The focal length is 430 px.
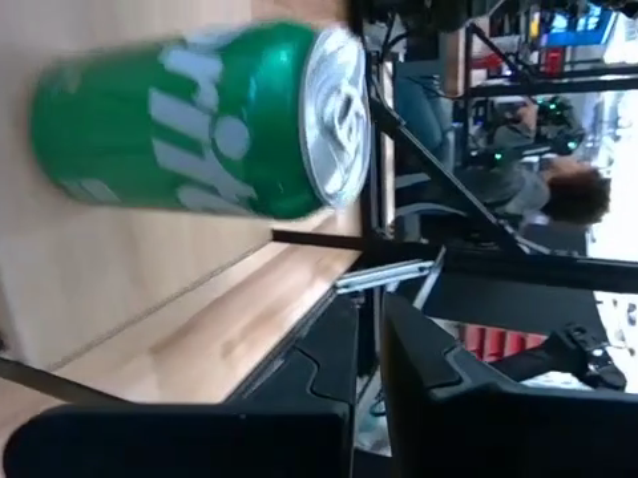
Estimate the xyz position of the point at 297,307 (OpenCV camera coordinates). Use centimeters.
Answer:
(-2.5, 7.9, 49.7)

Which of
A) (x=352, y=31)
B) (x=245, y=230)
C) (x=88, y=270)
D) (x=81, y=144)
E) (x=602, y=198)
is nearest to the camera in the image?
(x=81, y=144)

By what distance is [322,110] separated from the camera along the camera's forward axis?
5.04 inches

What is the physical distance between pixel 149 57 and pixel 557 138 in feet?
6.376

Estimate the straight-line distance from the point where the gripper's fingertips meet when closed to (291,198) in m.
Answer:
0.045

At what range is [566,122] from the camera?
1.772 metres

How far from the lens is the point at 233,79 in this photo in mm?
125

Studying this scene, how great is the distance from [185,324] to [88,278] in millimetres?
136

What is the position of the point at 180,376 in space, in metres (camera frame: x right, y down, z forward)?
(-0.108, 0.107, 0.332)

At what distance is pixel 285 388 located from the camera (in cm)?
6.1

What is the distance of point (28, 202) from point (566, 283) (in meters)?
0.608

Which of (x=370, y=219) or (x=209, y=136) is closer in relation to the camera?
(x=209, y=136)

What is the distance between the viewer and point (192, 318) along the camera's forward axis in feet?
1.108

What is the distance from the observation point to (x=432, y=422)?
6.0cm

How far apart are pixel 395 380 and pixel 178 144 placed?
4.02 inches

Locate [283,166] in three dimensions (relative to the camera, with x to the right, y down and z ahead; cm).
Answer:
(-1.0, -2.1, 12.7)

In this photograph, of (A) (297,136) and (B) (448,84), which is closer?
(A) (297,136)

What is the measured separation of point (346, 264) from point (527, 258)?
250mm

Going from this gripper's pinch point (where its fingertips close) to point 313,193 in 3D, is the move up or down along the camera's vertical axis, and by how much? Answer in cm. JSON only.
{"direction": "up", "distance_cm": 3.4}

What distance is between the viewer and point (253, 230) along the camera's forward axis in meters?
0.323

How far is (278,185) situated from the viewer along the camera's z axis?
0.431 ft

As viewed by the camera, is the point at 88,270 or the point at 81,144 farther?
the point at 88,270

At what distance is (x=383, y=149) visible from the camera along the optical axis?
66.5cm

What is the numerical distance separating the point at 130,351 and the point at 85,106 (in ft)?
0.605

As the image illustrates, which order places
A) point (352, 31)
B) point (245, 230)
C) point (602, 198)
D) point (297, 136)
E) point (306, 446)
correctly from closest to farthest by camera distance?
point (306, 446) < point (297, 136) < point (245, 230) < point (352, 31) < point (602, 198)

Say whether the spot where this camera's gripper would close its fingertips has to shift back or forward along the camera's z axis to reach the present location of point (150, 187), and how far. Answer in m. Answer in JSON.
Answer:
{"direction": "forward", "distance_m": 0.049}

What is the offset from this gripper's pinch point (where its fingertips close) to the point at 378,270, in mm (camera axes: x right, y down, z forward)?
(77, 26, 527)
